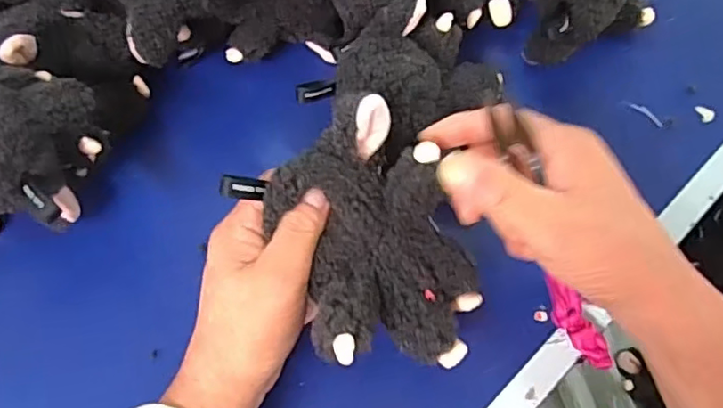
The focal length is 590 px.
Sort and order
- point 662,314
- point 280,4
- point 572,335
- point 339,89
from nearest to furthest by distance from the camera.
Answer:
point 662,314 < point 572,335 < point 339,89 < point 280,4

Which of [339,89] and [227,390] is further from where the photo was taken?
[339,89]

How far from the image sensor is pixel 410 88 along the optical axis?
0.371 metres

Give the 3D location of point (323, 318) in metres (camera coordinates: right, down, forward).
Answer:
(-0.018, 0.055, 0.285)

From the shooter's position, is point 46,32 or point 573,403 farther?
point 573,403

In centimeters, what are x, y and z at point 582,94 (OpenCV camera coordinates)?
(16.7, -8.2, 44.6)

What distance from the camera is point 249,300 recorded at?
300 millimetres

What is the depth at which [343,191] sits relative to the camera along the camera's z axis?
308mm

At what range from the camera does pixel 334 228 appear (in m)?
0.316

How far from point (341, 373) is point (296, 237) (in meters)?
0.094

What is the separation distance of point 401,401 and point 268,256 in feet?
0.384

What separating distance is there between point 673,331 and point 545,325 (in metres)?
0.090

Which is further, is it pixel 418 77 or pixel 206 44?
pixel 206 44

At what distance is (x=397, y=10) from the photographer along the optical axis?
0.376 metres

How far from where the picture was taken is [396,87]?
1.199 ft

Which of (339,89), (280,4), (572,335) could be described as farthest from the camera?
(280,4)

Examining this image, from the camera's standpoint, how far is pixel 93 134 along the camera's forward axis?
0.388 meters

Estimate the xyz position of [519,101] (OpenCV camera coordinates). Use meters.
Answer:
(0.120, -0.078, 0.449)

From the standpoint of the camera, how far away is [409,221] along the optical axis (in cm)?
31.6

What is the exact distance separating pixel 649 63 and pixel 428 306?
28.1cm

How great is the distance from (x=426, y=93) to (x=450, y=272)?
0.125 metres

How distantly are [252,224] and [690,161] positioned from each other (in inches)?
11.94

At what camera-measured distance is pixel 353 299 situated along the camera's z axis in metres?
0.290
